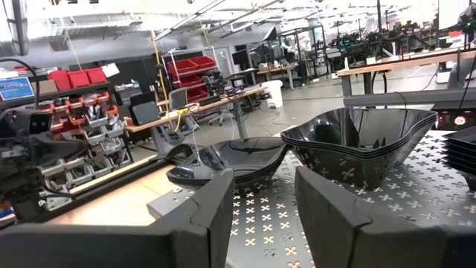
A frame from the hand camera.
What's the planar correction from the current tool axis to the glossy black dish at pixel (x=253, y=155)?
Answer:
It's 0.1 cm to the right and 3.0 cm down in the gripper's frame.
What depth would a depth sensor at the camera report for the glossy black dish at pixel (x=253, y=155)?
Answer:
About 20.0 cm from the camera.
